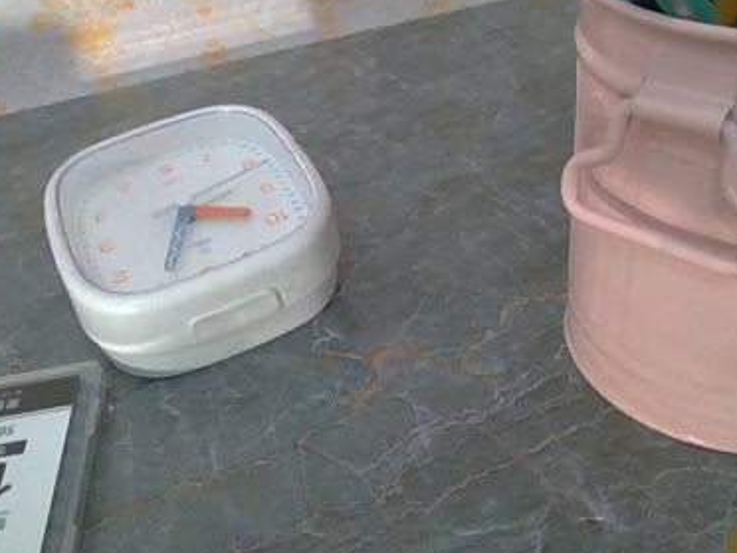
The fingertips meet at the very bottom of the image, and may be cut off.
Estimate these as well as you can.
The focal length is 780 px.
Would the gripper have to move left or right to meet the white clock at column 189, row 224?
left

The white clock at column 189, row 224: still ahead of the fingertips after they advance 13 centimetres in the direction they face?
yep

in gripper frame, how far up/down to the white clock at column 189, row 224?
3.2 centimetres down

